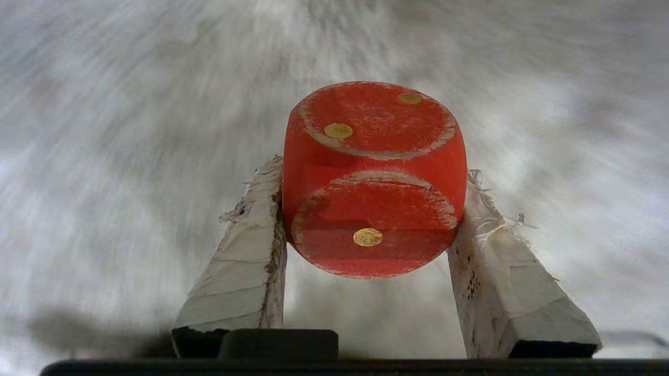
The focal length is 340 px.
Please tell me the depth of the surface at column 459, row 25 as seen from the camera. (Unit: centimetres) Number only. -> 18
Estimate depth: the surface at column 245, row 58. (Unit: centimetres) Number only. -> 19
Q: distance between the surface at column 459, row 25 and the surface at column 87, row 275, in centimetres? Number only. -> 39
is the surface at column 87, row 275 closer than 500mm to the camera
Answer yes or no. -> yes
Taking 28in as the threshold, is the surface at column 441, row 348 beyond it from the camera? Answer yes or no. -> no
